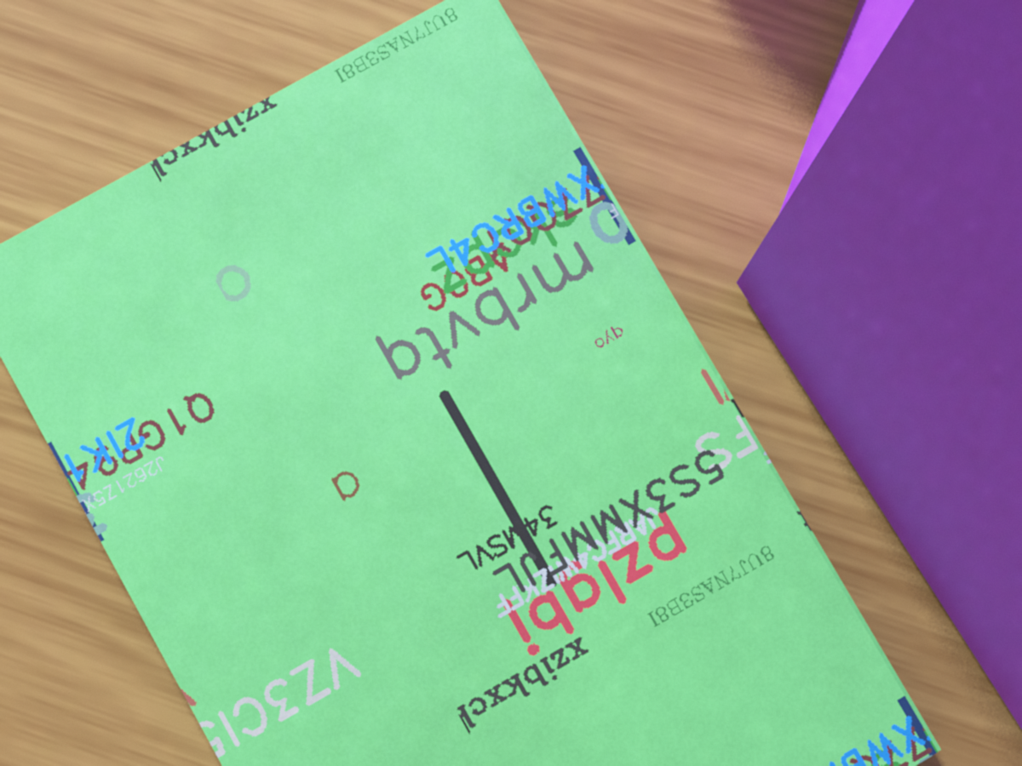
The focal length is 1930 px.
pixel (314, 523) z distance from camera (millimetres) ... 419
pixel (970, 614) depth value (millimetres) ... 406
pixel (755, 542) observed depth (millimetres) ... 419
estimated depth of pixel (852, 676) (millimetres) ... 415
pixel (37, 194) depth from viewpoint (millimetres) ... 441
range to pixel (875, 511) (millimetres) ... 431
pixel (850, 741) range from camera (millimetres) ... 413
